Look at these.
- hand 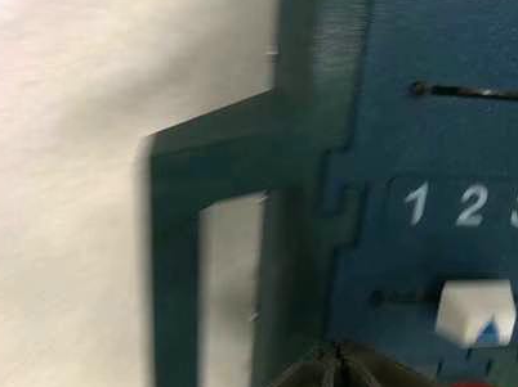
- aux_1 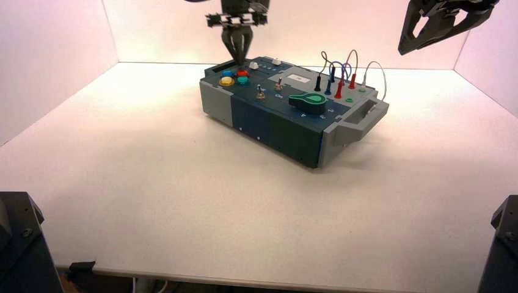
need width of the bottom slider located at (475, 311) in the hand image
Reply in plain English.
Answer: That'd be about 1.9 centimeters.
